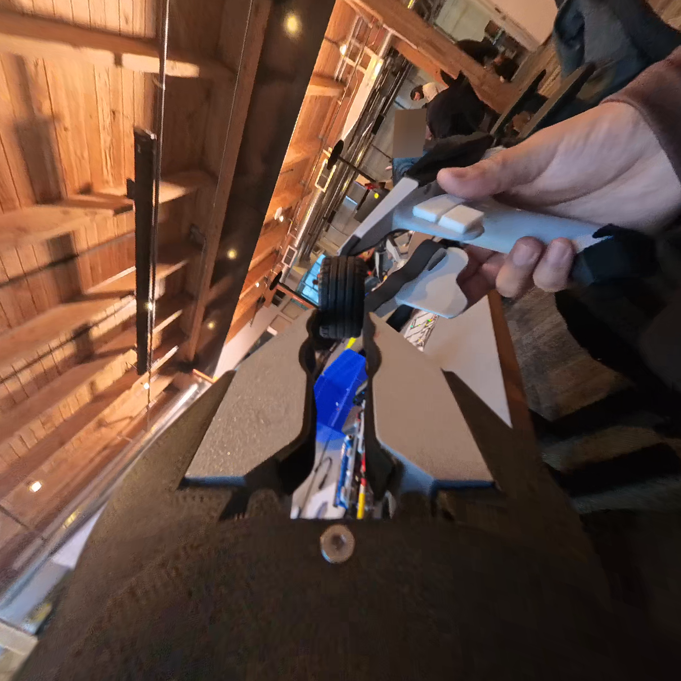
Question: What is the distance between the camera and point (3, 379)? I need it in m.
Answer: about 3.20 m

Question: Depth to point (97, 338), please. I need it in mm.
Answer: about 4237 mm

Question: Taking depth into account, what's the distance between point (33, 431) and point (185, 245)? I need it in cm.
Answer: about 348 cm

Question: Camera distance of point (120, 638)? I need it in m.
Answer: about 0.04 m

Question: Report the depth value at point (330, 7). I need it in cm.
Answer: about 287 cm

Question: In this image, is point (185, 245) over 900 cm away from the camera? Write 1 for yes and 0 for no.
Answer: 0

